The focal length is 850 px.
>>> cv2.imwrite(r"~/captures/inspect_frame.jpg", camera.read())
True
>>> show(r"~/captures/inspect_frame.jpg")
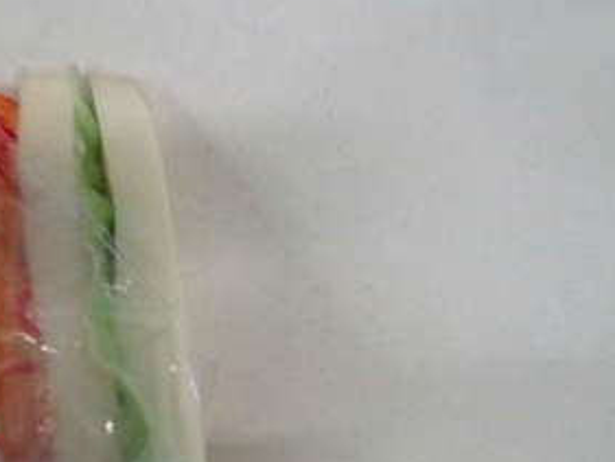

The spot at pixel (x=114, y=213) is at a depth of 6.1 in.
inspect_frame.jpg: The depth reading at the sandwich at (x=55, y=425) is 5.4 in.
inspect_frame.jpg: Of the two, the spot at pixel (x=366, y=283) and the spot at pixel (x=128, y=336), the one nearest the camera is the spot at pixel (x=128, y=336).
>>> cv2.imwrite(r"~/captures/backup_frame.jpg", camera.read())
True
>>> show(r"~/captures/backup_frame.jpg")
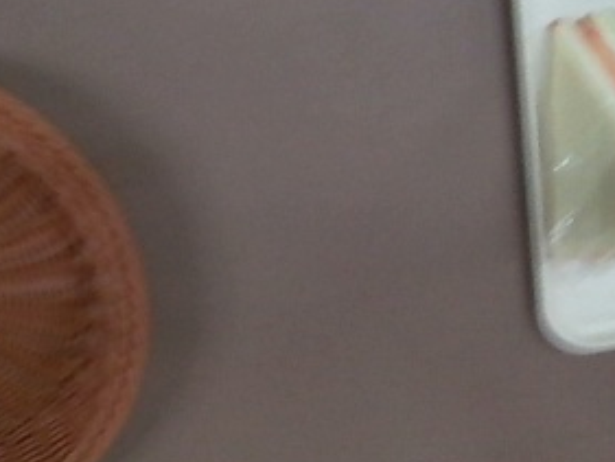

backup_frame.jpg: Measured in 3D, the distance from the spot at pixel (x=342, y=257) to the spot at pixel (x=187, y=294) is 3.9 in.
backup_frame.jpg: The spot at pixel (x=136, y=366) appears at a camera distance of 19.1 in.
